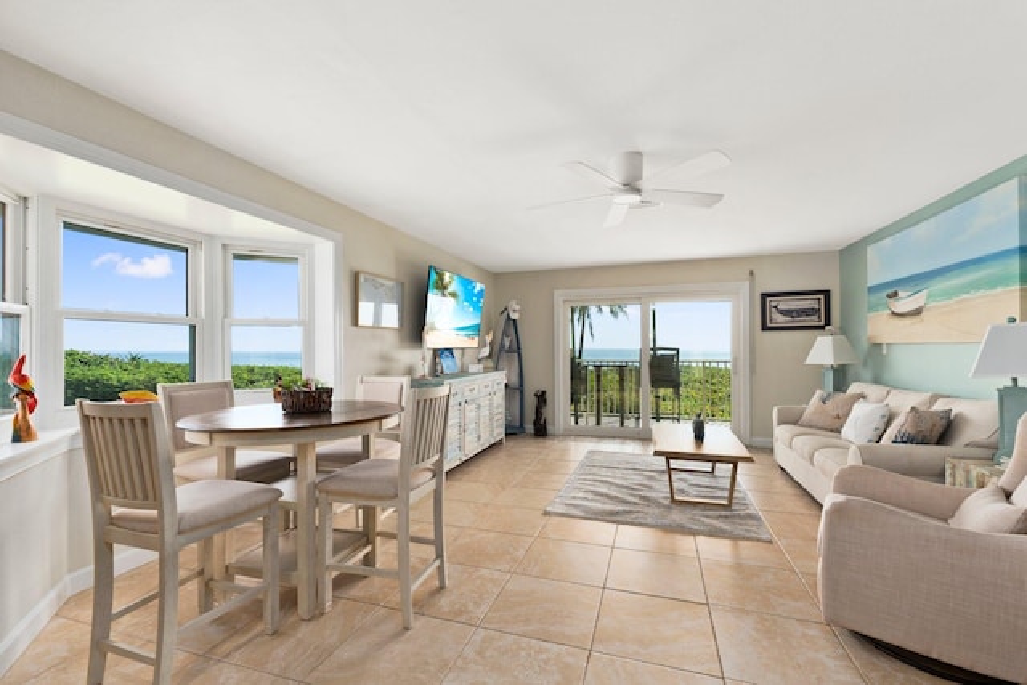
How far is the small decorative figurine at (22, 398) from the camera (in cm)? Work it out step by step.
Opposite edges: (21, 353), (25, 443)
True size ≈ 37.9 cm
Size in the image = √((25 - 21)² + (443 - 353)²) = 90 px
Focal length ≈ 460 px
Depth = focal length × true size / size in the image = 460 × 37.9 / 90 = 193.7 cm
